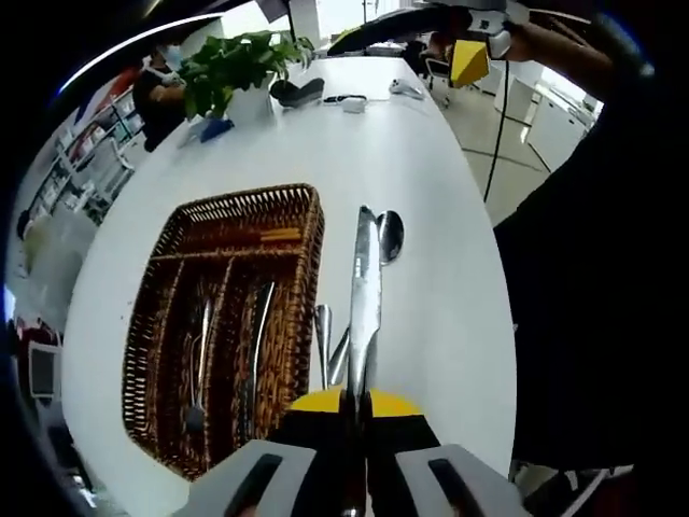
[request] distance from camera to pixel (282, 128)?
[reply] 17.1 inches or so.
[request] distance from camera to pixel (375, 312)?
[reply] 5.3 inches or so.
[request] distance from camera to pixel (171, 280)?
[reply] 9.9 inches or so.
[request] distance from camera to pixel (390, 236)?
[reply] 9.8 inches or so.
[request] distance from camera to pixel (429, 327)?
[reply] 8.8 inches or so.
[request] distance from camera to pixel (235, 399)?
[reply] 7.5 inches or so.
